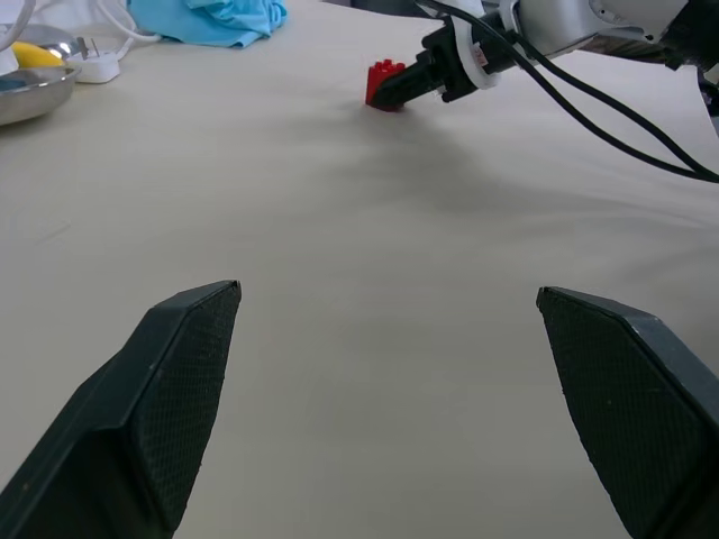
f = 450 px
Q: Nearer to camera: pixel [565, 36], or pixel [164, 486]?
A: Pixel [164, 486]
Q: Nearer to camera: pixel [163, 422], or pixel [574, 43]?
A: Pixel [163, 422]
Q: Nearer to camera: pixel [189, 349], or pixel [398, 213]?
A: Pixel [189, 349]
Q: What's the camera depth reading for pixel [427, 210]? No need to be exact.
A: Around 305 mm
